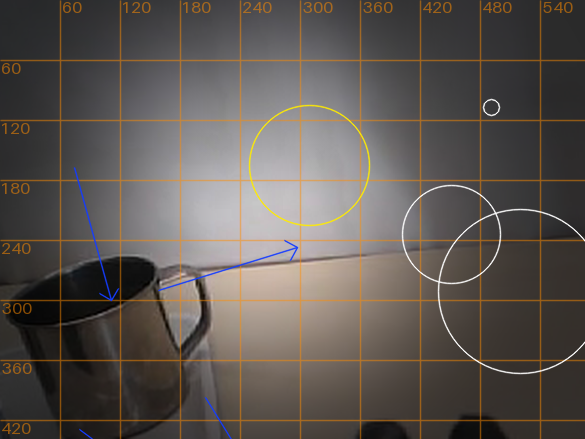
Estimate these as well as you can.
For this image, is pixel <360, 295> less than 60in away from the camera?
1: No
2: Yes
2
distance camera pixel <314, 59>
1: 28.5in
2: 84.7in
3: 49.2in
1
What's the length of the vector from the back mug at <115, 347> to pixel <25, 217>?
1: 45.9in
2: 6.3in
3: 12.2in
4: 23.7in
3
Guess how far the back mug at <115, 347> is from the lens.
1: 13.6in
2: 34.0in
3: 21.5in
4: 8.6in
3
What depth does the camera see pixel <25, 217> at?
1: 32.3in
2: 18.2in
1
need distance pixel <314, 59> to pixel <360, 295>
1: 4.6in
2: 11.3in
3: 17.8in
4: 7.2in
4
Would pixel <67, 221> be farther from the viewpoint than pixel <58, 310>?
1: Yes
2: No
1
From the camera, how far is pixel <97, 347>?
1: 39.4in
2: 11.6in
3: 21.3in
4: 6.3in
3
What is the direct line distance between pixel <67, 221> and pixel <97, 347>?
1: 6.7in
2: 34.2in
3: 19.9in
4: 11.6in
4
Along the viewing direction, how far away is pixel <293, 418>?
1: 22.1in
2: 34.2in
1
